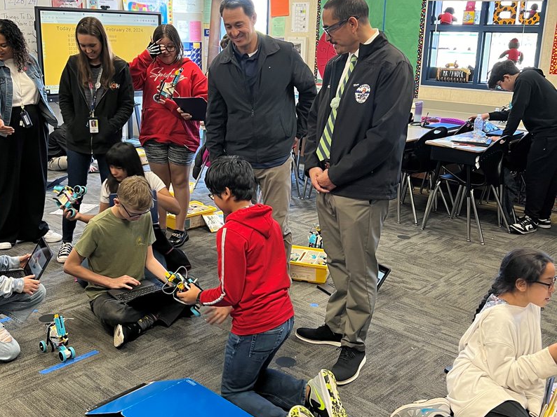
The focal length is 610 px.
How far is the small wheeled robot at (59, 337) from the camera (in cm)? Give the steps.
Edge pixels: (60, 314), (60, 361)
Real size ≈ 21.9 cm
Size in the image = 361 − 314 = 47 px
Distance from the camera = focal length × real size ÷ size in the image = 610 × 21.9 ÷ 47 = 284.2 cm
